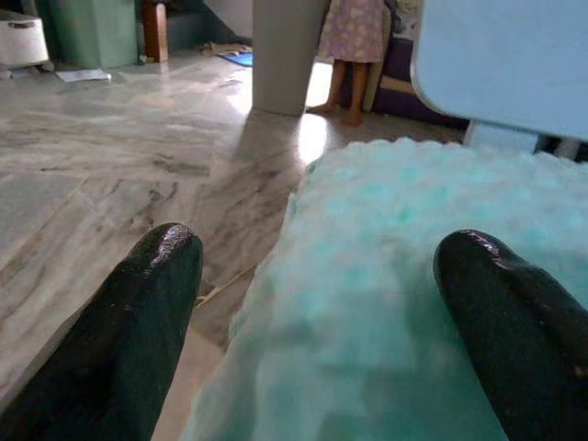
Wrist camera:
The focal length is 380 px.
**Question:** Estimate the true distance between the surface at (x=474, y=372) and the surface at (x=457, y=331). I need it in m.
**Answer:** 0.010 m.

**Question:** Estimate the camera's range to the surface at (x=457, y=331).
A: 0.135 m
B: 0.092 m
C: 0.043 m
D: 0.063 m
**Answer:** B

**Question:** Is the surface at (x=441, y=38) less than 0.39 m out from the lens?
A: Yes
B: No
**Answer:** A

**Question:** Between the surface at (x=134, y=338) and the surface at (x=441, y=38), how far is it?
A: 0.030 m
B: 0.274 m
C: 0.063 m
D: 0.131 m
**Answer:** B

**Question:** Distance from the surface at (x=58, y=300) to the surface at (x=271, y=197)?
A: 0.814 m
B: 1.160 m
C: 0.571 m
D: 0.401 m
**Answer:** C

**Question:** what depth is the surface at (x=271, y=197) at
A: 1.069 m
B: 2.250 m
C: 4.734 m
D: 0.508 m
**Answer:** A

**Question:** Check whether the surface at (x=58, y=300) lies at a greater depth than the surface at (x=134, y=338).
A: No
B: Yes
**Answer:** B

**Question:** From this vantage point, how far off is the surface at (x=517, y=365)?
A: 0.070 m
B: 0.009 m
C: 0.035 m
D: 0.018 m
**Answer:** A

